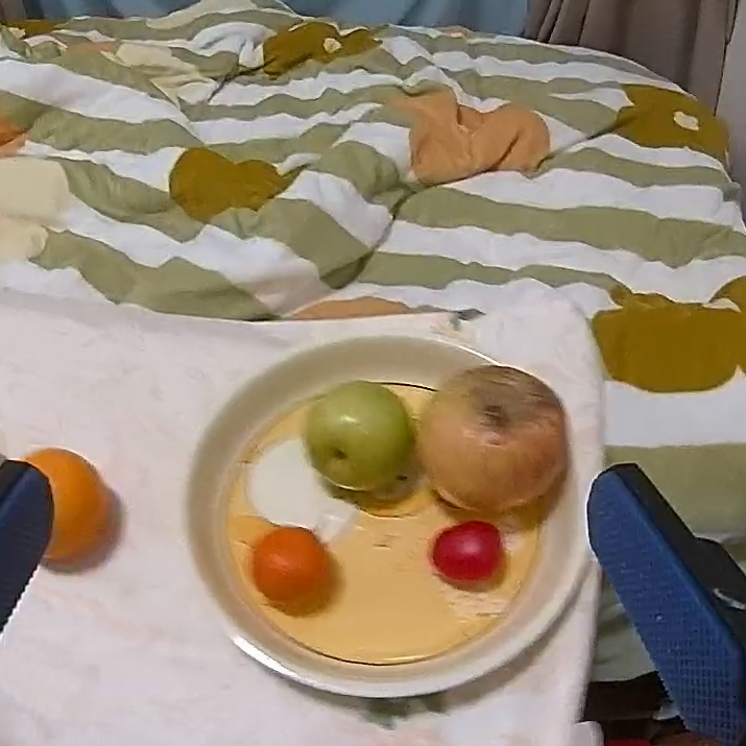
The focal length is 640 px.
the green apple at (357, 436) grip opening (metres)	0.053
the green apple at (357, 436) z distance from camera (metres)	0.294
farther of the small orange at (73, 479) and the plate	plate
